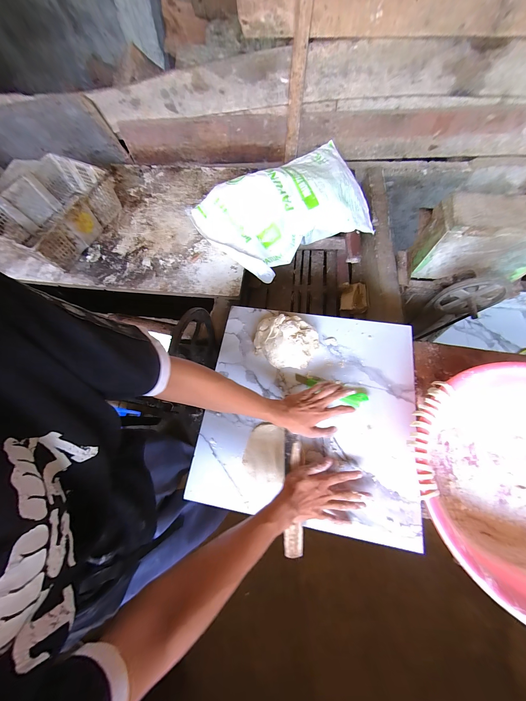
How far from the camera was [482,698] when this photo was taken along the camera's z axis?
1037mm

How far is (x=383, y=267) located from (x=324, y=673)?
2002 mm

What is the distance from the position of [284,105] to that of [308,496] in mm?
1473

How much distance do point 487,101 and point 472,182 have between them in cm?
32.5

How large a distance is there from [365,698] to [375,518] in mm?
1458

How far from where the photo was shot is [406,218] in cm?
140.6

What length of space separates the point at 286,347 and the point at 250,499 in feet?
1.12

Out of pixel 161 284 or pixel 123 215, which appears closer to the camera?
pixel 161 284

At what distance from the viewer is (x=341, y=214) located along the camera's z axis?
86.1 centimetres

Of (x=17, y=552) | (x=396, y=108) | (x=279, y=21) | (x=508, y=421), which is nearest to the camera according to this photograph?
(x=17, y=552)

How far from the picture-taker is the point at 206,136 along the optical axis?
1.09 m

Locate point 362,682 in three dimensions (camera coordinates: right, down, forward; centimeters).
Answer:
(48.7, 162.7, 113.9)

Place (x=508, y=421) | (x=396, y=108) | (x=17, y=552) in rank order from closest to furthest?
(x=17, y=552) < (x=508, y=421) < (x=396, y=108)

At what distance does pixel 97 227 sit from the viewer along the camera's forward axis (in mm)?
1028

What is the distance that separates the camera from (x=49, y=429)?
23.4cm

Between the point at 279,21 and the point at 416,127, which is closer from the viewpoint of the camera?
the point at 279,21

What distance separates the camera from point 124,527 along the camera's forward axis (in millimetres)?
398

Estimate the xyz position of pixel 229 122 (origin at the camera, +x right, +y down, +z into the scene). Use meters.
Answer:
(-0.155, -1.043, 1.064)

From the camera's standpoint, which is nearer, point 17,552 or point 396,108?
point 17,552

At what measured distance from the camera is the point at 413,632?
4.045 feet

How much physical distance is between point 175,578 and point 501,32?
1.80m

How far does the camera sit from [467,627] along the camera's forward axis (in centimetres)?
119.5

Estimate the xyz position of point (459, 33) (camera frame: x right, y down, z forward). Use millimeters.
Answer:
(707, -1140, 836)
